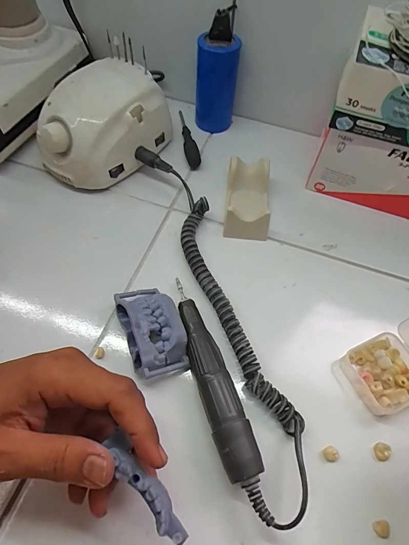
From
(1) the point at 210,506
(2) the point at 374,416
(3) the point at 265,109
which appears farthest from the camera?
(3) the point at 265,109

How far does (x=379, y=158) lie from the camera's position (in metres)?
0.329

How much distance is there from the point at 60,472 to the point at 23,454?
0.023 meters

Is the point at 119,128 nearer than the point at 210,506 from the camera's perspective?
No

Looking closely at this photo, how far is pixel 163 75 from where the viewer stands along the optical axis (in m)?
0.430

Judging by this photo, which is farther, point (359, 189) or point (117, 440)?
point (359, 189)

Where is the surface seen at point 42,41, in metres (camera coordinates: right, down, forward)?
(-0.177, -0.254, 0.364)

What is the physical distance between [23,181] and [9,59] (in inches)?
5.05

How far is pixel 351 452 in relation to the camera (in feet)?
0.844

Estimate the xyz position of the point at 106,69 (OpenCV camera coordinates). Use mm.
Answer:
(-106, -221, 361)

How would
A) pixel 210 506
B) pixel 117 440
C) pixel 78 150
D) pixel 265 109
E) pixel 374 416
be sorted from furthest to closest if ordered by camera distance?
pixel 265 109
pixel 78 150
pixel 374 416
pixel 210 506
pixel 117 440

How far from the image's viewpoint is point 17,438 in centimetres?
19.0

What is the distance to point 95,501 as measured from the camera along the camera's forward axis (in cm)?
20.8

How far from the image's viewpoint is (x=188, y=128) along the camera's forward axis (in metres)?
0.432

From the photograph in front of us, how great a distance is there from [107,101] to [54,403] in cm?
28.8

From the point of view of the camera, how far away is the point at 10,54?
1.173 ft

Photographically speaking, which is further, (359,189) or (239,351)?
(359,189)

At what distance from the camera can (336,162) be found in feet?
1.158

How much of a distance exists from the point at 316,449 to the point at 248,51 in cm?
40.5

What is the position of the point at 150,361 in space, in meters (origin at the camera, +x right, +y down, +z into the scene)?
(-0.043, 0.070, 0.262)

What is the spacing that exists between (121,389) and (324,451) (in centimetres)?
16.5

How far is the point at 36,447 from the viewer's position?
0.188 metres

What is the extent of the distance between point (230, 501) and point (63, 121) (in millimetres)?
363
